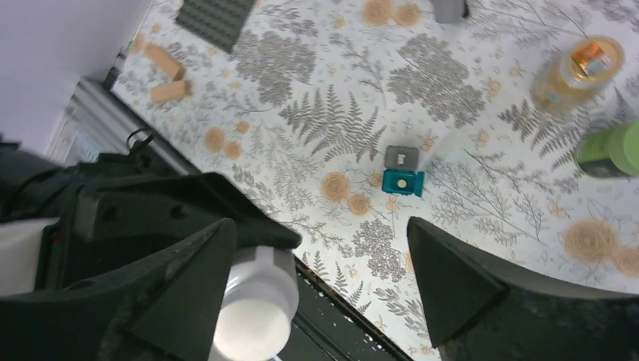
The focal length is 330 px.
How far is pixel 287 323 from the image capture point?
163 millimetres

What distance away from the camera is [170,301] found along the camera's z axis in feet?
0.288

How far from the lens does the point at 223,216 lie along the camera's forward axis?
206mm

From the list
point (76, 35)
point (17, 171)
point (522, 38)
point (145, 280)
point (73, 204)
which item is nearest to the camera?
point (145, 280)

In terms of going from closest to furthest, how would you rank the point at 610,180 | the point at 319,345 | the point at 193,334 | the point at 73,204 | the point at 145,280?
1. the point at 145,280
2. the point at 193,334
3. the point at 73,204
4. the point at 610,180
5. the point at 319,345

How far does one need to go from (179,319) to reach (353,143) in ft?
1.195

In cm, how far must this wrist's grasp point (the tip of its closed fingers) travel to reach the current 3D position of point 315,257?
31.7

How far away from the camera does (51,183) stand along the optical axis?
0.196 m

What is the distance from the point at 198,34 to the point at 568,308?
0.595 meters

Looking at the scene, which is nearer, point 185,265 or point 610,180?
point 185,265

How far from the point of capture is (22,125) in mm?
614

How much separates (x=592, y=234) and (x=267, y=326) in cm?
36.1

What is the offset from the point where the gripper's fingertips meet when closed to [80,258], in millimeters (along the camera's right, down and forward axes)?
(-116, 18, 7)

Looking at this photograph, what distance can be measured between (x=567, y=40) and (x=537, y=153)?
0.125 metres

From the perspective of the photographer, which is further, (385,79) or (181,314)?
(385,79)

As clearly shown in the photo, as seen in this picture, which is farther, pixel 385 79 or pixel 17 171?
pixel 385 79

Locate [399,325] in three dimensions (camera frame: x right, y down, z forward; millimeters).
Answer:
(98, 180, 412)

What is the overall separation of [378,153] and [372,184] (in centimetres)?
4.2

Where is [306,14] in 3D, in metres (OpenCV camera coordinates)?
(-0.023, -0.242, 0.462)

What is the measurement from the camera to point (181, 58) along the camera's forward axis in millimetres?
545

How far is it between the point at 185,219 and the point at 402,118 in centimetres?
31.2

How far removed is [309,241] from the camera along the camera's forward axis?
45.8cm

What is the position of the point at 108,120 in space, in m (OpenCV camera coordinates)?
(-0.400, -0.119, 0.604)

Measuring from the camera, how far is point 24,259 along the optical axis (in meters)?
0.145

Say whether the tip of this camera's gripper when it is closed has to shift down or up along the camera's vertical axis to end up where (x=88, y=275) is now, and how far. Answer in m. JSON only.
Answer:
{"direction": "down", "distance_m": 0.028}

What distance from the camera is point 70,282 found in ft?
0.509

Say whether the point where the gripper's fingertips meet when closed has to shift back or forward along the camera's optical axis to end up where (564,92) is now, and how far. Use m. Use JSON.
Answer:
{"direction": "forward", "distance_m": 0.143}
